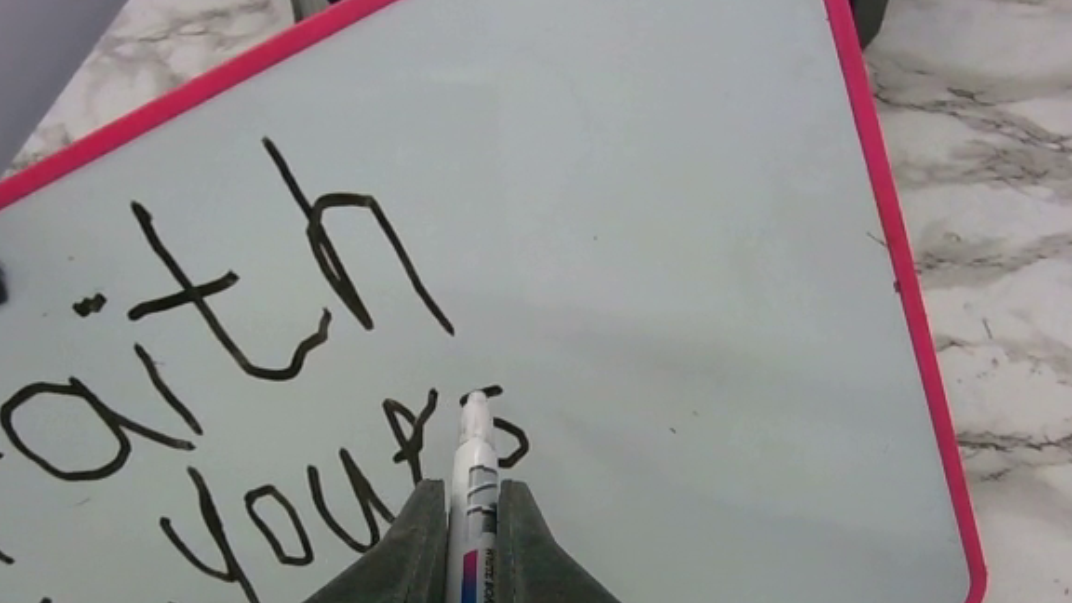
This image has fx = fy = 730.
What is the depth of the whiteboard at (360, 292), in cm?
21.3
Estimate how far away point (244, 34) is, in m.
0.58
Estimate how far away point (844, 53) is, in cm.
19.4
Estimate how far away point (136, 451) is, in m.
0.22
